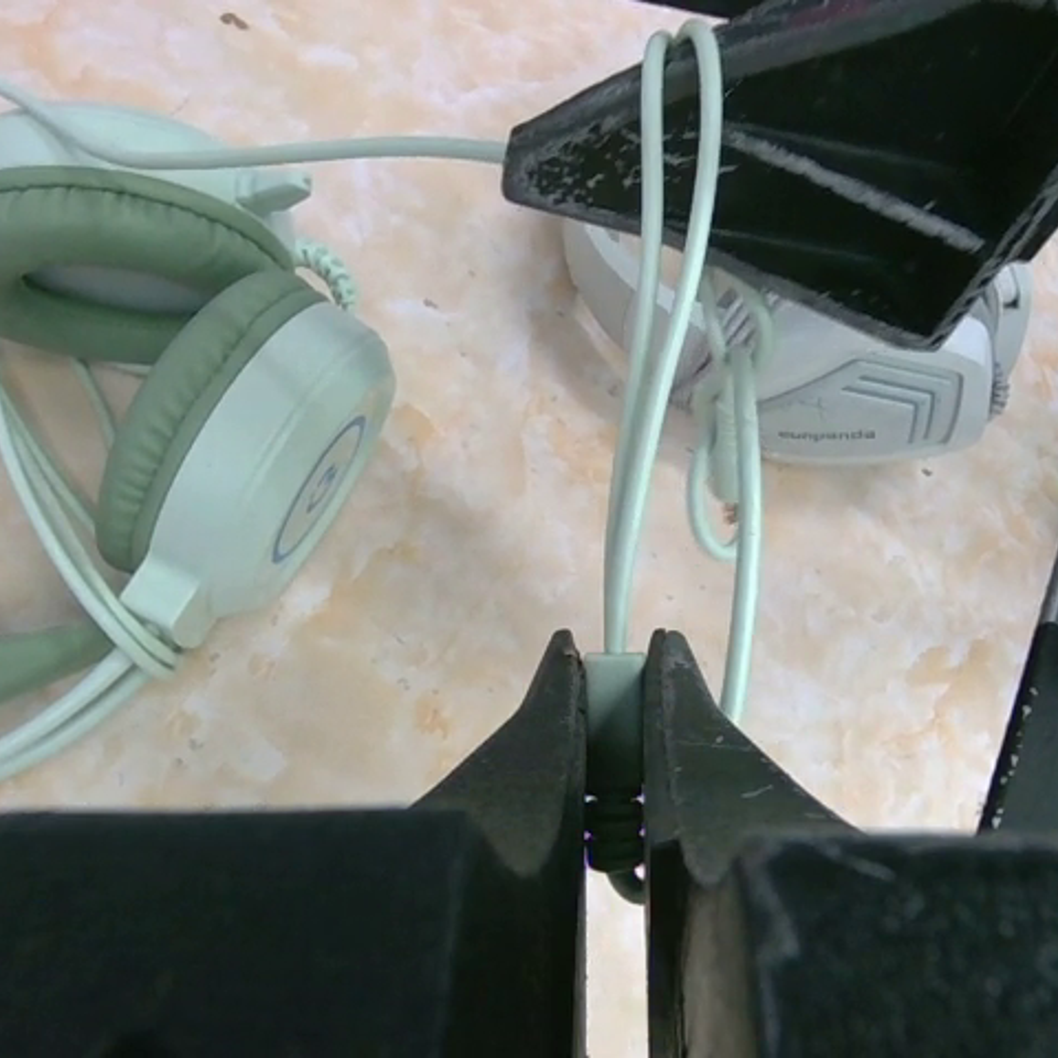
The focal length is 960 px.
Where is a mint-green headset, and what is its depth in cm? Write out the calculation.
Pixel: (87, 232)
Edge pixels: (88, 104), (88, 730)
Size in pixels = 730 - 104 = 626 px
True size ≈ 17.2 cm
Distance from the camera = focal length * true size / size in pixels = 960 * 17.2 / 626 = 26.4 cm
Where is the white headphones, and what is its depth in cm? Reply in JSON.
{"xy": [867, 402], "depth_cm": 36.0}
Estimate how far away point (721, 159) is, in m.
0.151
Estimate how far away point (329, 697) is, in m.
0.314
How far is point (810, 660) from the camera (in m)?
0.387
